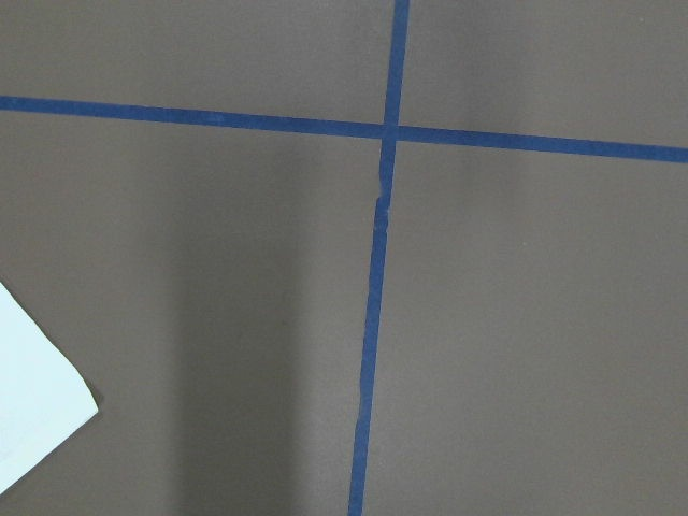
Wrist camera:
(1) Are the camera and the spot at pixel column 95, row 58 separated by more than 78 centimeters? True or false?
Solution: False
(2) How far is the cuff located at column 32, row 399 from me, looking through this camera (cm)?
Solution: 35.9 centimeters
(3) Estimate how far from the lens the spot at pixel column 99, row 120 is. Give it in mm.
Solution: 348 millimeters
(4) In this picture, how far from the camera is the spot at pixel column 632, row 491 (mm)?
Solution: 349 millimeters
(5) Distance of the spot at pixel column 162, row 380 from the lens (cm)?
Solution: 35.6 centimeters
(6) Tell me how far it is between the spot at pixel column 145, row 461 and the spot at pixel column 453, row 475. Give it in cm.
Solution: 22.1 centimeters
